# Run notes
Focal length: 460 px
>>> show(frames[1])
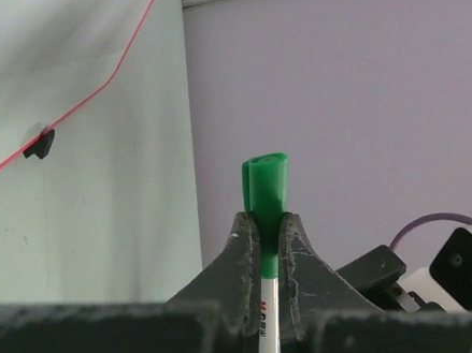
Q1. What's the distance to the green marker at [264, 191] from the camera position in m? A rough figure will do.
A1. 0.14 m

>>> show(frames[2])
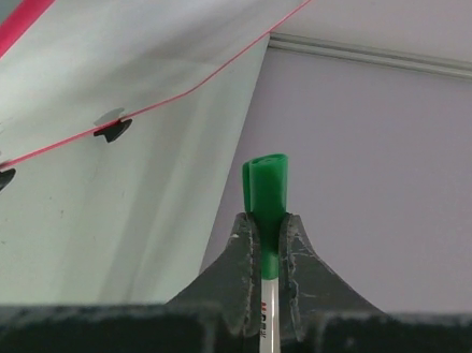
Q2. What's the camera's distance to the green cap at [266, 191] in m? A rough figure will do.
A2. 0.14 m

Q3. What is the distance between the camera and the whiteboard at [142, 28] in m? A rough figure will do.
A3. 0.25 m

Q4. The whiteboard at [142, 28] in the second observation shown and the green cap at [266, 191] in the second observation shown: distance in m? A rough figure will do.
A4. 0.15 m

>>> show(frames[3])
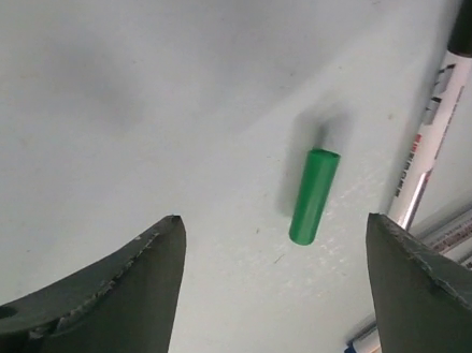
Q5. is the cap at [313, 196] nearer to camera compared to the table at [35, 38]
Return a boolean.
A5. false

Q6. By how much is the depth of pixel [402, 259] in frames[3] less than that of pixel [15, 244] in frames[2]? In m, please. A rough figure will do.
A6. 0.30 m

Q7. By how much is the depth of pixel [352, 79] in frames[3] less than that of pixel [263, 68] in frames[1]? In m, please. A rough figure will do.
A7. 0.79 m

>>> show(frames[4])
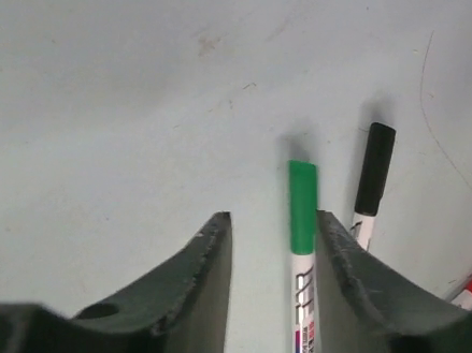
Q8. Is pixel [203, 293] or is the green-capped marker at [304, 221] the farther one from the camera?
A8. the green-capped marker at [304, 221]

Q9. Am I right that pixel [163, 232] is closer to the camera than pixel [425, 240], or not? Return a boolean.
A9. true

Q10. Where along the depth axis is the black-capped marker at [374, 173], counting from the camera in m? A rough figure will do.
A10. 0.20 m

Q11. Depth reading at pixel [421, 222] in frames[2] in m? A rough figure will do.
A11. 0.85 m

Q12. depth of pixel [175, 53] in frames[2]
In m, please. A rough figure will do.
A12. 0.35 m

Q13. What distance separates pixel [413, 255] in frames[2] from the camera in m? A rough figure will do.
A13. 0.84 m

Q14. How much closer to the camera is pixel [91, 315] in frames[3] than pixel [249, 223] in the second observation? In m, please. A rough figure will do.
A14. 0.05 m

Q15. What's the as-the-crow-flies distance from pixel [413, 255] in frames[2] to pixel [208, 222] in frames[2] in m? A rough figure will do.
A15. 0.39 m

